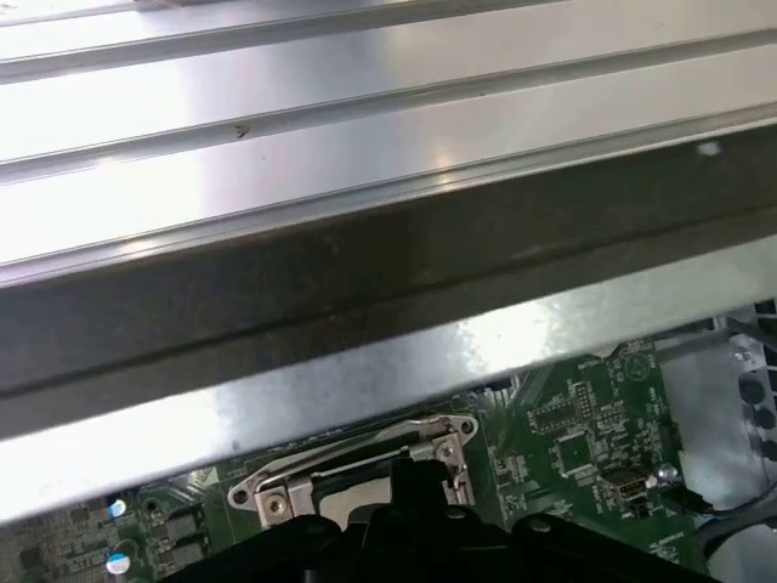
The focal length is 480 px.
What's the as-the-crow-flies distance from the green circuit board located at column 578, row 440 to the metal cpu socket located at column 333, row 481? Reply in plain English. The estimated distance from the metal cpu socket located at column 333, row 481 to the green circuit board located at column 578, row 440 is 108 mm.
